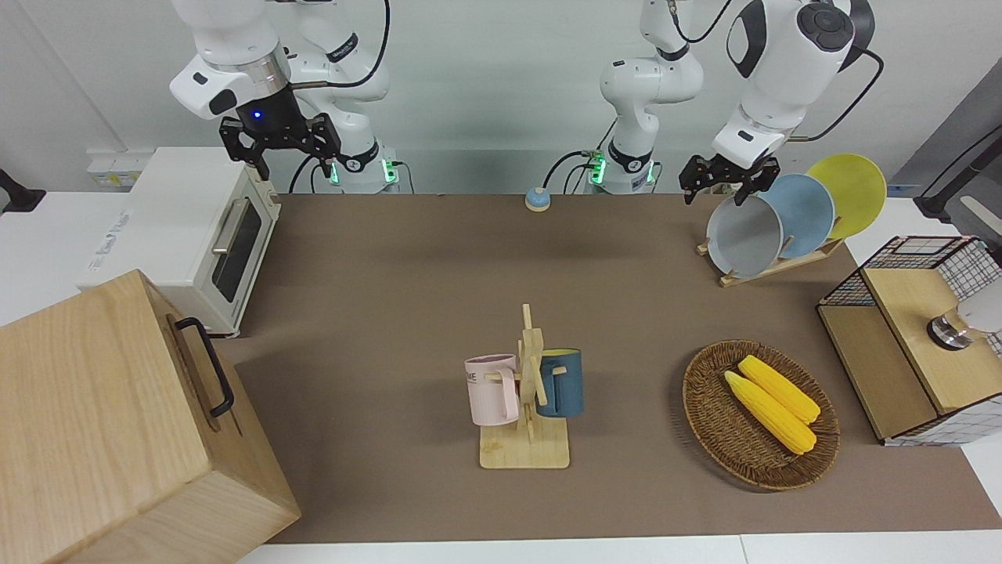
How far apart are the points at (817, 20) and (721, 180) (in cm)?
27.0
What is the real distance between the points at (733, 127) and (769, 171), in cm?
15.3
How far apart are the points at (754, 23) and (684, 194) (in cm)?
28.9
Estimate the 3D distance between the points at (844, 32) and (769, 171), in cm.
25.2
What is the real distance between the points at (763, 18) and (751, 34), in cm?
2.3
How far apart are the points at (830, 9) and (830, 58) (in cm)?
6.1
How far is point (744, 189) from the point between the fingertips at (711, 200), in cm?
5.5
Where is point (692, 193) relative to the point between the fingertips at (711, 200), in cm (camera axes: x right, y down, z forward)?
-4.9, -0.7, -3.1
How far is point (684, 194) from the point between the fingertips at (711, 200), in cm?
6.0
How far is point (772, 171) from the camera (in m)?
0.794
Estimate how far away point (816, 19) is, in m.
0.576
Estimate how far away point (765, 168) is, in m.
0.798
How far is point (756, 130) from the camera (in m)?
0.683
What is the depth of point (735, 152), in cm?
68.3
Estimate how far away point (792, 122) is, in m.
0.665
